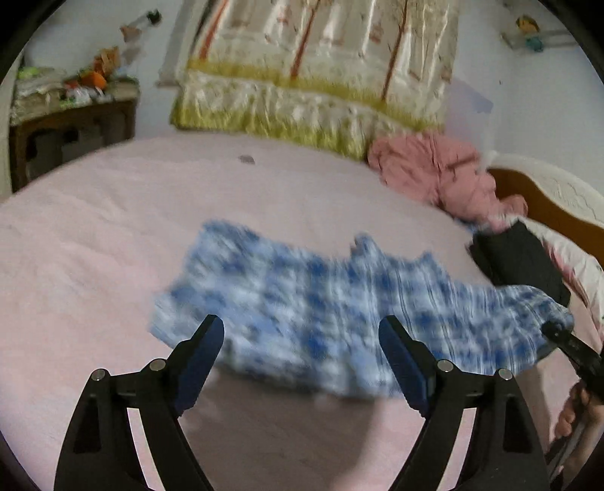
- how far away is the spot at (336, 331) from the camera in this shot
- ~21.5 centimetres.
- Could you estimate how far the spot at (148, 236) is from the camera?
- ~28.7 centimetres.
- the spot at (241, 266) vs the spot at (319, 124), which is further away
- The spot at (319, 124).
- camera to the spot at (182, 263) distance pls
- ~26.3 centimetres.
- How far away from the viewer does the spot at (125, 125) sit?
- ~102.4 centimetres.
